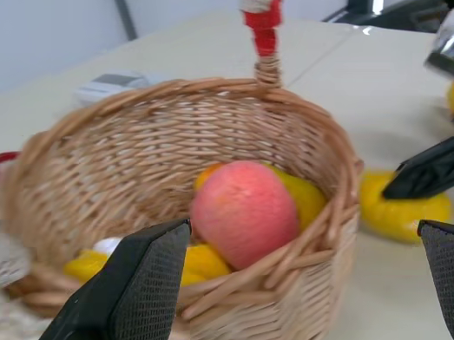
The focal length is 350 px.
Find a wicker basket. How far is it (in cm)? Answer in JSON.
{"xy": [114, 170], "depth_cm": 25.8}
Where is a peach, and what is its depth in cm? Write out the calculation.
Position in the image: (243, 210)
Endpoints: (202, 237), (283, 186)
Apparent size = sqrt((283 - 202)^2 + (237 - 186)^2) = 96 px
True size: about 5.7 cm
Depth = focal length * true size / apparent size = 350 * 5.7 / 96 = 20.8 cm
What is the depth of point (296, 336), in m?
0.18
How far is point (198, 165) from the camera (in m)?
0.29
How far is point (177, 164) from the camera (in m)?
0.29
